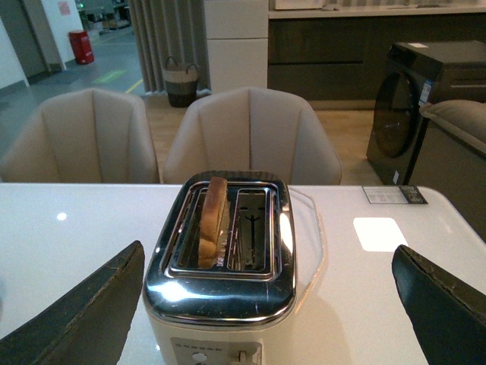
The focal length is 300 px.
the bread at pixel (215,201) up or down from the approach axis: down
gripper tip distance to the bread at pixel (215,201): 248mm
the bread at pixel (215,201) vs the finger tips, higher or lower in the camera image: higher
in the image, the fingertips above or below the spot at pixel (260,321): above
